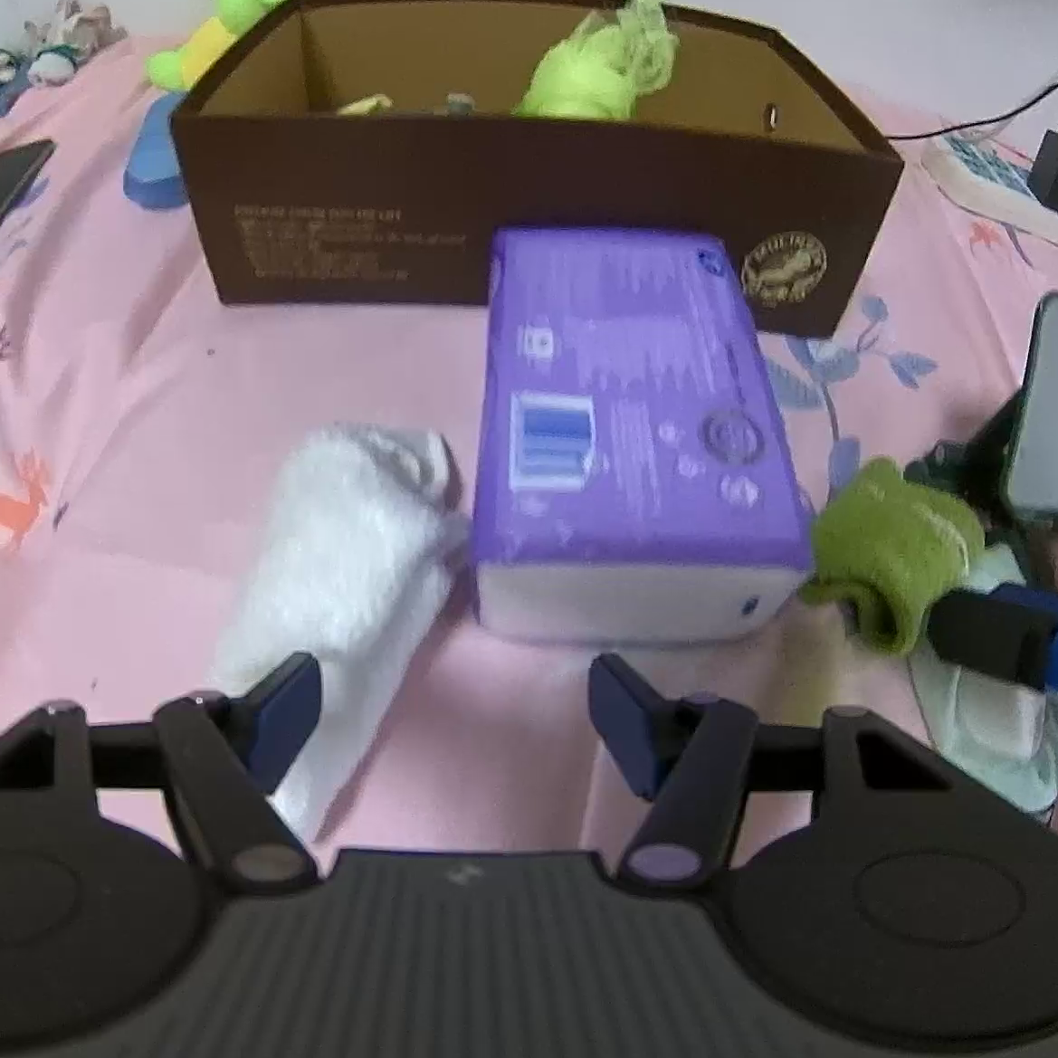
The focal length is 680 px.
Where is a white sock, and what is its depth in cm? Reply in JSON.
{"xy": [350, 553], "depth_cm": 18.0}
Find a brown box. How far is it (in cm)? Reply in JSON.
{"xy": [540, 200], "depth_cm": 25.3}
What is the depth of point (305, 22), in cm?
35.4
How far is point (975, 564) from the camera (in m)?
0.209
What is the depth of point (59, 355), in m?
0.336
